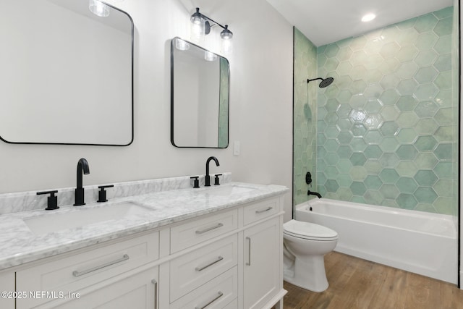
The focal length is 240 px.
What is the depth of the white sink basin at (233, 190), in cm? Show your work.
Edge pixels: (206, 190), (255, 190)
Real span ≈ 36.4 cm
Span in pixels = 255 - 206 = 49 px
Depth = focal length · real span / span in pixels = 240 · 36.4 / 49 = 178.3 cm
